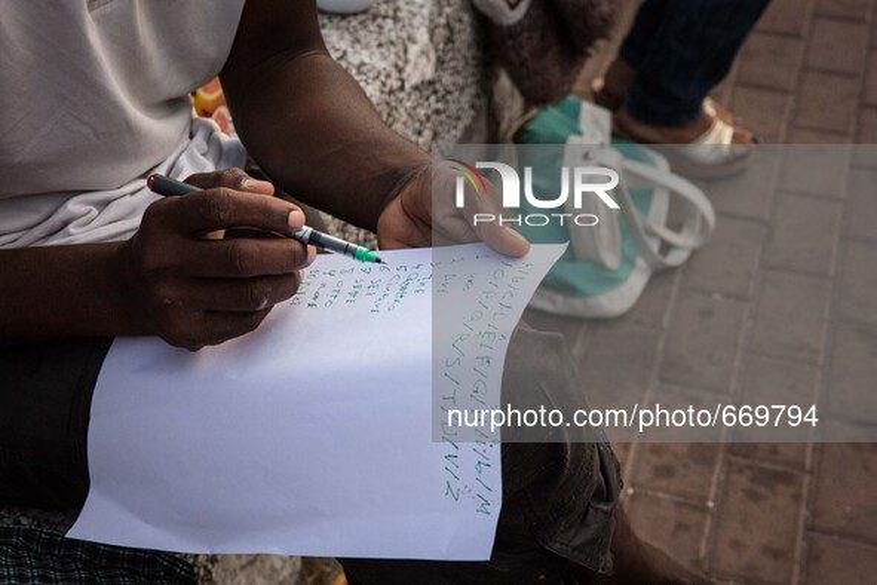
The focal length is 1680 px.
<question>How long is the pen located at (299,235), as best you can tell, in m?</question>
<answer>0.158 m</answer>
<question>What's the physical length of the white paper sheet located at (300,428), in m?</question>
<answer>0.265 m</answer>
